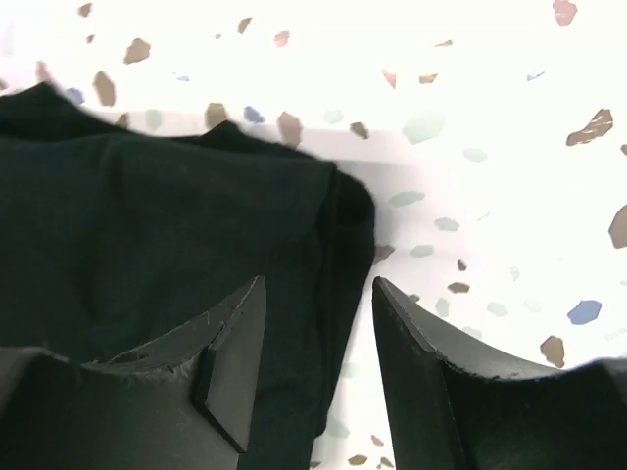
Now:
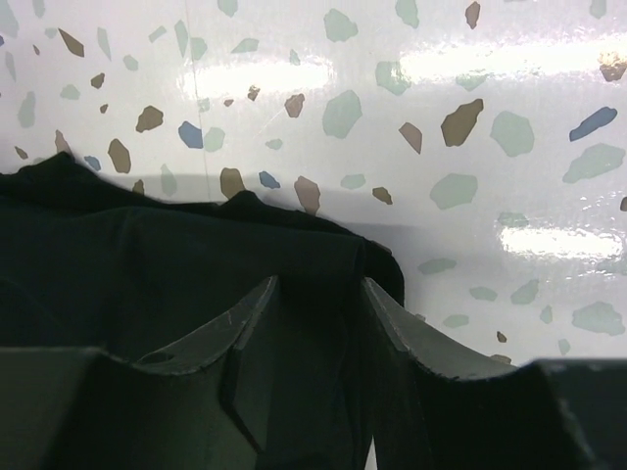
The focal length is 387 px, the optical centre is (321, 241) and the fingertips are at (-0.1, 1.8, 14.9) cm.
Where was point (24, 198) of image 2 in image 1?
[1, 129]
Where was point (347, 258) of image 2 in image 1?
[320, 180]
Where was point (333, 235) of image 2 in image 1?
[310, 161]
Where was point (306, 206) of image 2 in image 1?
[287, 141]
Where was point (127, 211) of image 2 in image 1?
[108, 139]
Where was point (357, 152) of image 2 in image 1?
[337, 88]
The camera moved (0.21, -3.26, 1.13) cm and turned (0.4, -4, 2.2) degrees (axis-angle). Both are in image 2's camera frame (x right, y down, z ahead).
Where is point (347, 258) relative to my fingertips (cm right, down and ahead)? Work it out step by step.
Match in image 1: (320, 180)
Lens distortion: small
Corrected for the turn = (320, 180) rotated by (-0.4, 4, -2.2) degrees = (345, 182)
Parallax in y = 182 - 258 = -76 px
Pixels from centre = 182 - 241 = -59 px
Depth = (focal length · move down - pixels from centre · move ahead) / parallax = (387 · (-3.26) - (-59) · 1.13) / (-76) = (-1261.62 - (-66.67)) / (-76) = -1194.95 / (-76) = 15.7 cm
Right of the camera = (x - centre x) · depth / focal length = (347 - 321) · 15.7 / 387 = 1.1 cm
Down from the camera = (y - centre y) · depth / focal length = (258 - 241) · 15.7 / 387 = 0.7 cm
From the fingertips = (right, down, depth) - fingertips = (1.1, 0.7, 15.7) - (-0.1, 1.8, 14.9) = (1.2, -1.1, 0.8) cm
Between the fingers? maybe
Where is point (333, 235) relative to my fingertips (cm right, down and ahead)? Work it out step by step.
Match in image 1: (310, 161)
Lens distortion: small
Corrected for the turn = (310, 161) rotated by (-0.4, 4, -2.2) degrees = (334, 164)
Parallax in y = 164 - 235 = -71 px
Pixels from centre = 164 - 241 = -77 px
Depth = (focal length · move down - pixels from centre · move ahead) / parallax = (387 · (-3.26) - (-77) · 1.13) / (-71) = (-1261.62 - (-87.01)) / (-71) = -1174.61 / (-71) = 16.5 cm
Right of the camera = (x - centre x) · depth / focal length = (333 - 321) · 16.5 / 387 = 0.5 cm
Down from the camera = (y - centre y) · depth / focal length = (235 - 241) · 16.5 / 387 = -0.3 cm
From the fingertips = (right, down, depth) - fingertips = (0.5, -0.3, 16.5) - (-0.1, 1.8, 14.9) = (0.6, -2.1, 1.6) cm
Between the fingers? no
